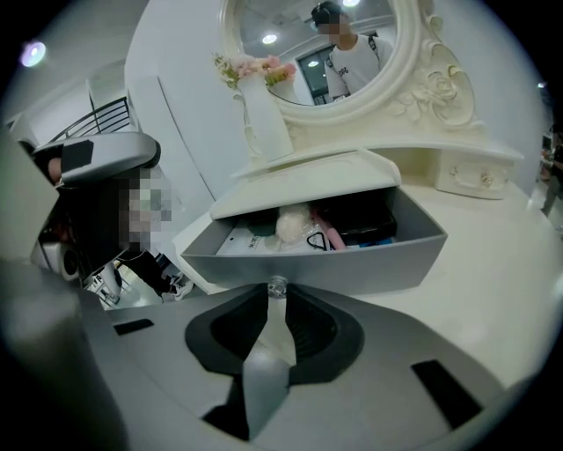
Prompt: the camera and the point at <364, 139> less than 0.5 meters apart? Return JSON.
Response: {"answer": true}

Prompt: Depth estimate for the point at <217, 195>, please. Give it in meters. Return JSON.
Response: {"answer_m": 1.032}

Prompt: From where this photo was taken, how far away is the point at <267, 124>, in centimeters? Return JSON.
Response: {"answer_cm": 29.0}

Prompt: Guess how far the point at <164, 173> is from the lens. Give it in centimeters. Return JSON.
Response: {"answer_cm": 77.2}

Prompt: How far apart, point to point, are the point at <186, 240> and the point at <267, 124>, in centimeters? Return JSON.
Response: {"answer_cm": 40.7}

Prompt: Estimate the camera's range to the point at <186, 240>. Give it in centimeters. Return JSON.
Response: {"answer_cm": 36.1}

